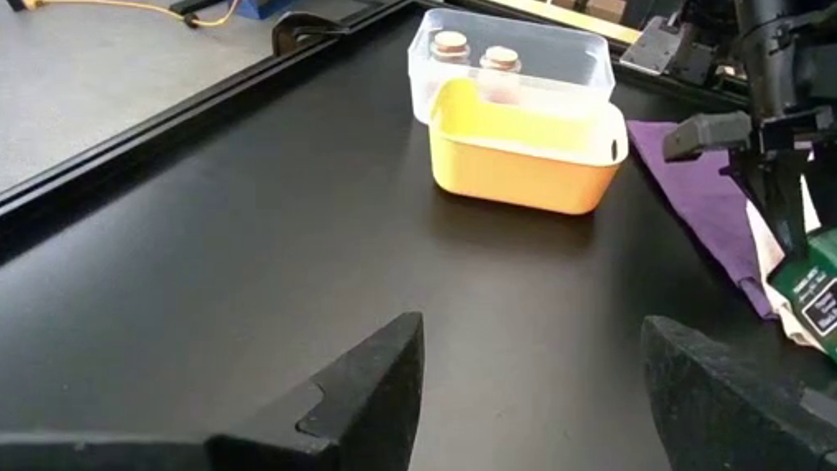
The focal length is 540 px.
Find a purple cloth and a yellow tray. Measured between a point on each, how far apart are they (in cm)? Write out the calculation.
Purple cloth: pixel (706, 198), depth ≈ 46.9 cm
Yellow tray: pixel (523, 157), depth ≈ 39.0 cm
Offset across the image ≈ 17.1 cm
Depth offset = 46.9 − 39.0 = 7.9 cm
Straight-line distance = √(offset across the image² + depth offset²) = √(17.1² + 7.9²) = 18.8 cm
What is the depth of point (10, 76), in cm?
206.0
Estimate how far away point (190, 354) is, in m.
0.304
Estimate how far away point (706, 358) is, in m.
0.083
